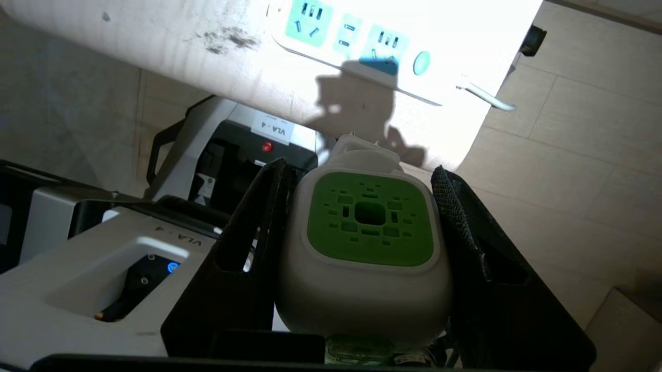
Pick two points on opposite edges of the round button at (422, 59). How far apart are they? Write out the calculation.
Physical size ≈ 2.2 cm
Endpoints: (416, 74), (427, 51)
Size in the image = sqrt((427 - 416)^2 + (74 - 51)^2) = 25 px
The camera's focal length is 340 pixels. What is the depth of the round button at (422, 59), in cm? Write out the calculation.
Depth = focal length * physical size / size in the image = 340 * 2.2 / 25 = 29.9 cm
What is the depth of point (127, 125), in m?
1.152
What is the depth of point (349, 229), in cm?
8.7
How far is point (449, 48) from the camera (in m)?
0.302
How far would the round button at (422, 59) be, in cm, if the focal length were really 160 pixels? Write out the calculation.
Depth = focal length * physical size / size in the image = 160 * 2.2 / 25 = 14.1 cm
